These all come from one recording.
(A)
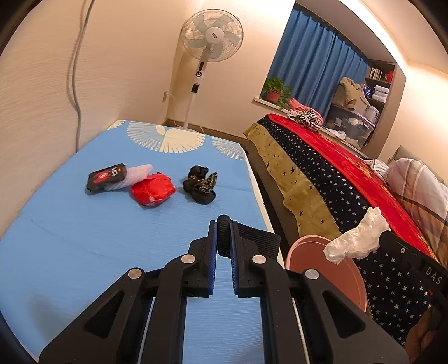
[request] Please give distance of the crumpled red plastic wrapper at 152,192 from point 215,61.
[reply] 47.7 in
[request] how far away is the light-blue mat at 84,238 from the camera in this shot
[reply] 6.9 in
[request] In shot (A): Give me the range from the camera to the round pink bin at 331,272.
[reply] 13.5 in
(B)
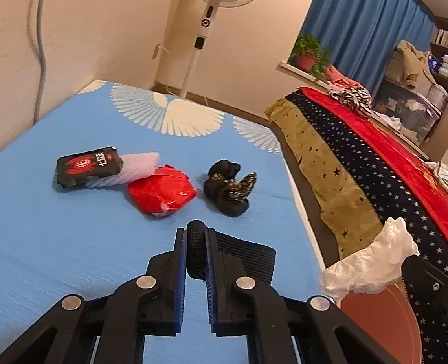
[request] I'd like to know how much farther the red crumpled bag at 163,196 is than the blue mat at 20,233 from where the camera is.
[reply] 3.8 in
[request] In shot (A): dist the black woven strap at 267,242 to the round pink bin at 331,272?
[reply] 14.3 in
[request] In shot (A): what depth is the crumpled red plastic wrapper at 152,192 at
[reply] 10.7 in
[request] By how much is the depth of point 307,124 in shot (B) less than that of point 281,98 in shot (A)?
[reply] 29.6 in
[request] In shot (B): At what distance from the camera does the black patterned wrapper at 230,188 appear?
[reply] 12.5 in
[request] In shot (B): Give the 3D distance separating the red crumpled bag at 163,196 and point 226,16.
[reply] 55.7 in
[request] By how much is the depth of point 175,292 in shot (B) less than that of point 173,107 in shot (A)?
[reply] 53.4 in
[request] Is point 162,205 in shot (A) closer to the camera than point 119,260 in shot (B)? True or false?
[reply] false
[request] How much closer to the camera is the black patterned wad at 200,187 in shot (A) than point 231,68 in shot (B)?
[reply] 44.8 in
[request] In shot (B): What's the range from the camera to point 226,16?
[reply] 48.6 in
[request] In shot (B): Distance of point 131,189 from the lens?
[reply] 10.8 in
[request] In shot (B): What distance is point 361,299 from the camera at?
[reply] 14.3 in
